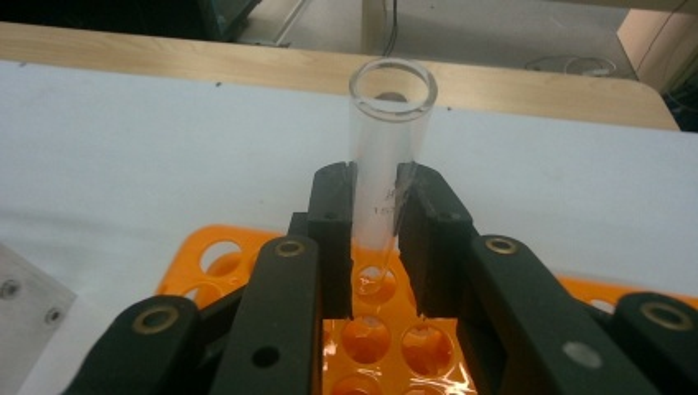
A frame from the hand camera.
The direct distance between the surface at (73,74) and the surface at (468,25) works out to 186 cm.
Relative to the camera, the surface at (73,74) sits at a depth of 33 cm.
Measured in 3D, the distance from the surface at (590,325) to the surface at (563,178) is 23 cm.
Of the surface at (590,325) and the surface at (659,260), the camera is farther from the surface at (659,260).
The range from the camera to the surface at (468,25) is 180 cm.
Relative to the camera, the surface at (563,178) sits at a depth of 25 cm.
